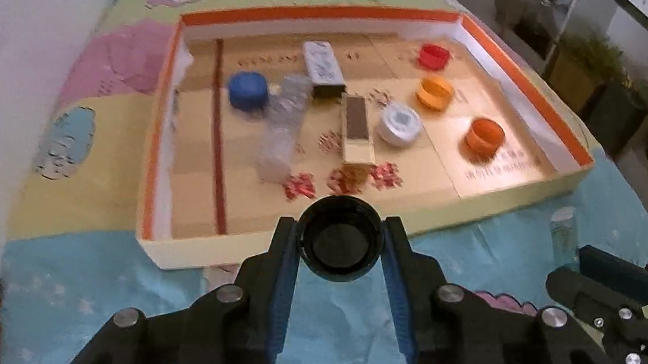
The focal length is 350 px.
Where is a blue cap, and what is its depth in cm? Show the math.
Pixel: (249, 90)
Edge pixels: (227, 91), (268, 91)
Size in the image = 268 − 227 = 41 px
Actual size ≈ 2.9 cm
Distance = focal length × actual size ÷ size in the image = 350 × 2.9 ÷ 41 = 24.8 cm
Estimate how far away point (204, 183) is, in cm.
19.6
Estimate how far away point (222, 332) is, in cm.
6.4
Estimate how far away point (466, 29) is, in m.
0.351
